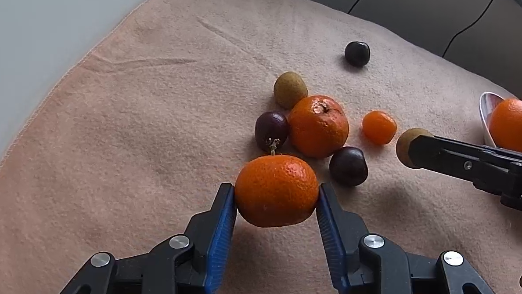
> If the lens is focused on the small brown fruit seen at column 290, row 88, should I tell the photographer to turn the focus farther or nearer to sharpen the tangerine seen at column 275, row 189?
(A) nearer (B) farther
A
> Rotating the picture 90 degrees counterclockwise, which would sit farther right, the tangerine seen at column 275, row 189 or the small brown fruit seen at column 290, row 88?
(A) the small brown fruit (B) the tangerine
B
